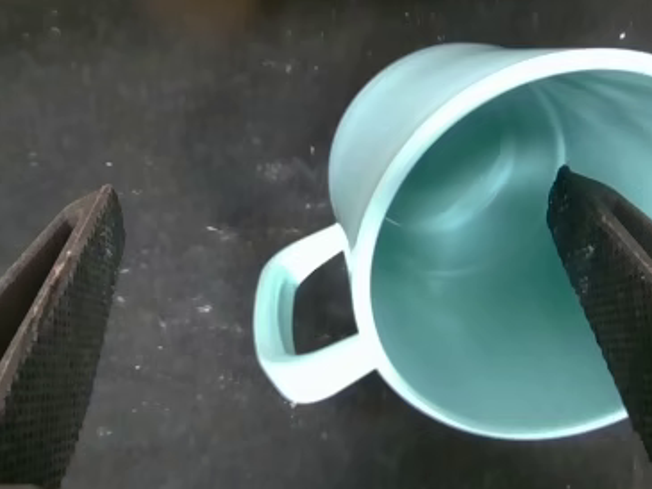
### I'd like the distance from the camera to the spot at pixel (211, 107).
0.185 m or so.

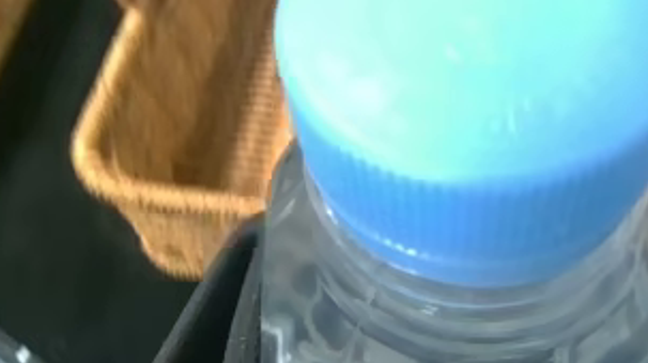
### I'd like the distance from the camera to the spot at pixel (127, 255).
0.321 m or so.

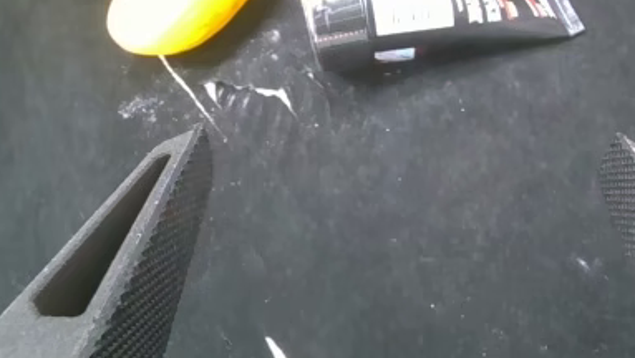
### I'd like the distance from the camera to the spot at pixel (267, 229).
0.268 m or so.

